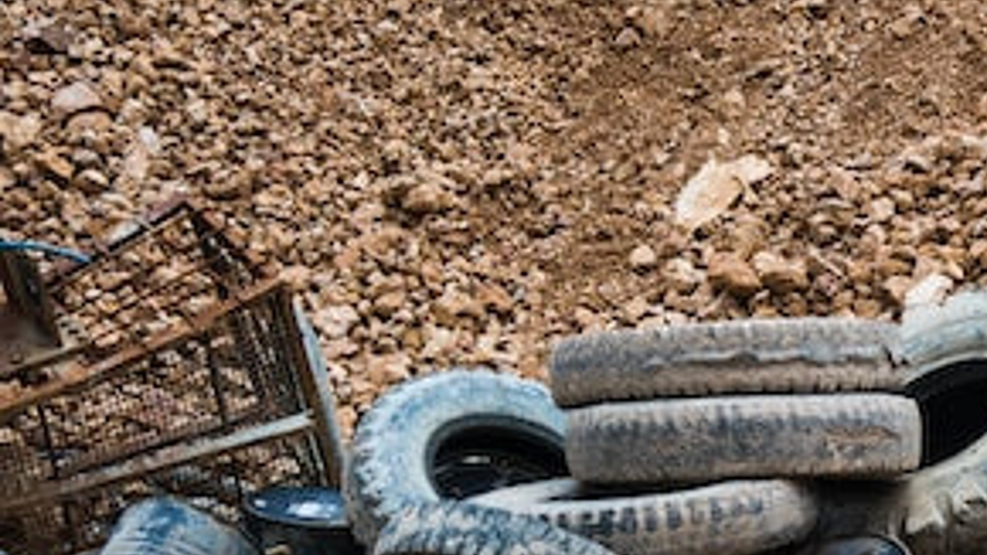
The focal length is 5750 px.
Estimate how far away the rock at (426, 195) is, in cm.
2712.5
